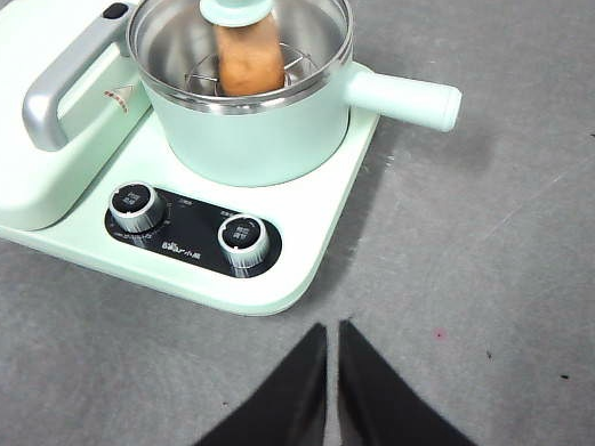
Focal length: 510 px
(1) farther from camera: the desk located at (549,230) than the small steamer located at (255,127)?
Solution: Yes
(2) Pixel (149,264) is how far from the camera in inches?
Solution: 14.5 in
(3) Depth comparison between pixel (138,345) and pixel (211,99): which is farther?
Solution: Pixel (138,345)
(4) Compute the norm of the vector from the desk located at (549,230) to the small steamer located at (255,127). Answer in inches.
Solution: 10.4 in
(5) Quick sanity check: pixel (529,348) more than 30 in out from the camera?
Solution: No
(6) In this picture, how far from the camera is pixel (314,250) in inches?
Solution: 14.4 in
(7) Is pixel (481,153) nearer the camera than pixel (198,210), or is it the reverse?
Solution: Pixel (198,210)
